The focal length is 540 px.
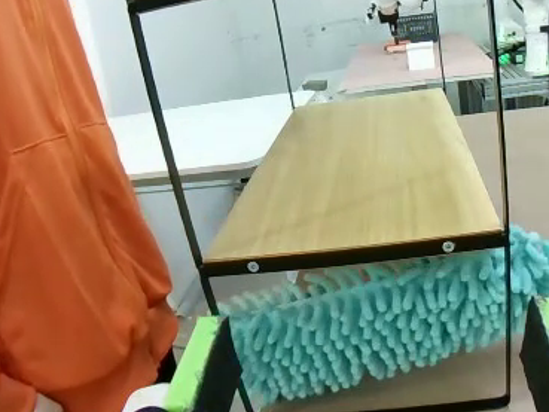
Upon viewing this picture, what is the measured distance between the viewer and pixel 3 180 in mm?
488

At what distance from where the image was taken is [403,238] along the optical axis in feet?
1.080

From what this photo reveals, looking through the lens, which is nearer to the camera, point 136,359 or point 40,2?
point 40,2

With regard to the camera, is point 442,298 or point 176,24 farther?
point 176,24

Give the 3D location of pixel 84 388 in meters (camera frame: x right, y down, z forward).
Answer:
(-0.218, 0.208, 0.564)

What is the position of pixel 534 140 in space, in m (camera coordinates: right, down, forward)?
(0.452, -0.109, 0.858)

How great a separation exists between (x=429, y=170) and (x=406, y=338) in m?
0.135

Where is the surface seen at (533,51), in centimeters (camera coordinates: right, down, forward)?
(97.5, -57.9, 181.7)

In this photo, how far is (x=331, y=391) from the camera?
0.440 m

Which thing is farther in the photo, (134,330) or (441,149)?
(134,330)

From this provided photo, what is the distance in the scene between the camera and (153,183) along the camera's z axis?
118.6 cm

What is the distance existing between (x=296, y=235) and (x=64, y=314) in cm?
30.8

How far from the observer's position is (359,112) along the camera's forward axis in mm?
622

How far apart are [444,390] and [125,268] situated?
0.413 m

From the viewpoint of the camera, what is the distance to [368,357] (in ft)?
1.294

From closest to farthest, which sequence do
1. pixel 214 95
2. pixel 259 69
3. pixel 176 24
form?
1. pixel 176 24
2. pixel 214 95
3. pixel 259 69

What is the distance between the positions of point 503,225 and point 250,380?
233 millimetres

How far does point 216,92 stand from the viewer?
3.164 meters

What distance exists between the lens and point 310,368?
40.6 centimetres

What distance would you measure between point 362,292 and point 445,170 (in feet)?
0.393

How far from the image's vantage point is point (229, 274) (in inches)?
14.06

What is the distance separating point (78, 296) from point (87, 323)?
32mm

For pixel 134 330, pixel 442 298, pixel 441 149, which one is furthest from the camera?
pixel 134 330
